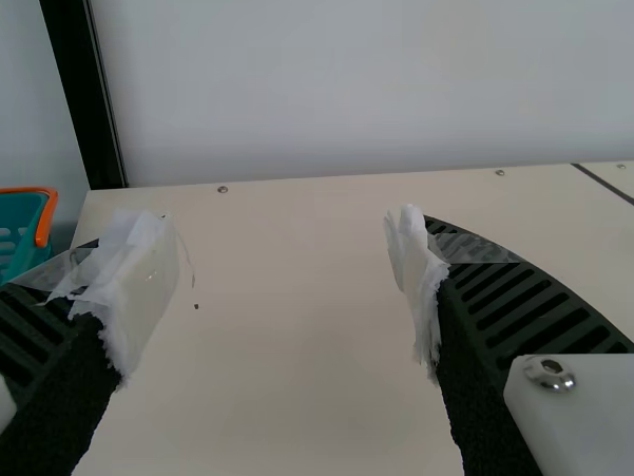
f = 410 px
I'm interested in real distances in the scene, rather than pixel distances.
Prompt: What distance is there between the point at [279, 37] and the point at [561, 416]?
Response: 53.8 centimeters

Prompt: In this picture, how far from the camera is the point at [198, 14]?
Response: 47.6 centimeters

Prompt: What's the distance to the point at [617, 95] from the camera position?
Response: 67.7 centimeters

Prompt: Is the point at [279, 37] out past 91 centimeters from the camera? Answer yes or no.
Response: no

